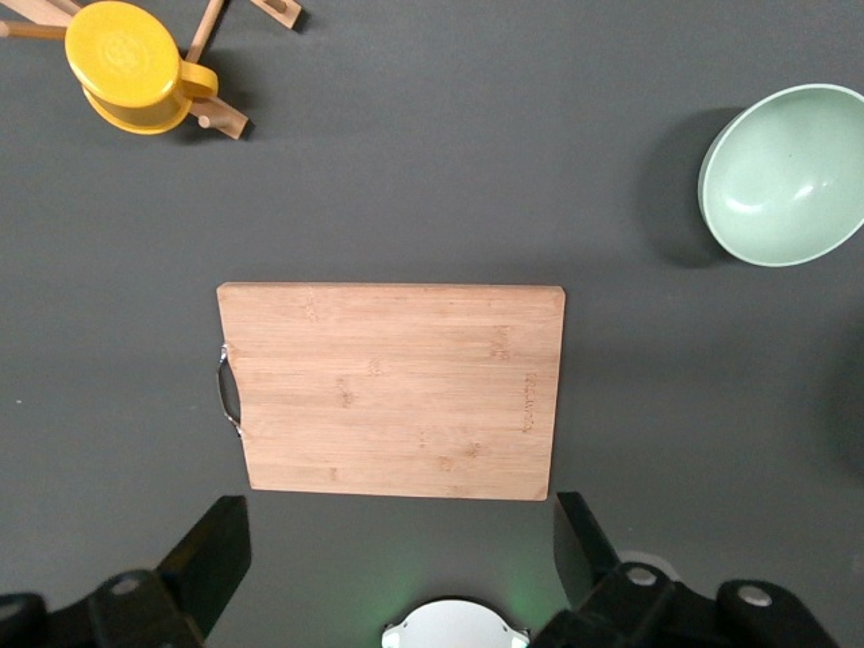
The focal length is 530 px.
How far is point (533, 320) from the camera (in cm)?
49.1
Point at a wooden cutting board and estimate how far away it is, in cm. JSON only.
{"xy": [392, 389], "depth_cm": 52.6}
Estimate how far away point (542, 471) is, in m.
0.553
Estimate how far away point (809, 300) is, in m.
0.480
